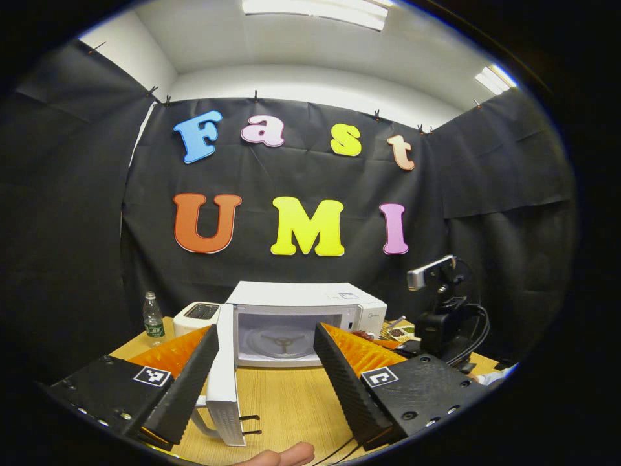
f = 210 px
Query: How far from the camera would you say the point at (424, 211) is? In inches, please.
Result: 42.4 inches
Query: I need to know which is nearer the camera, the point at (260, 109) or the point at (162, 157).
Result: The point at (162, 157)
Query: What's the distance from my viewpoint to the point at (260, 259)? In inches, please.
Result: 33.4 inches
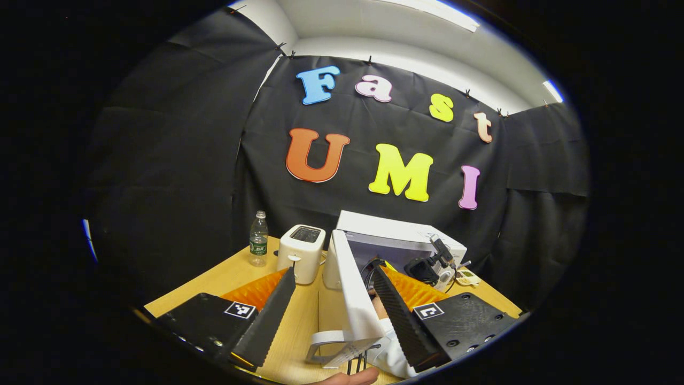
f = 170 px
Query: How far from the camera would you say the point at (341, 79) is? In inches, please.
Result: 32.1 inches
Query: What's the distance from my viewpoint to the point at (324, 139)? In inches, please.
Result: 32.2 inches
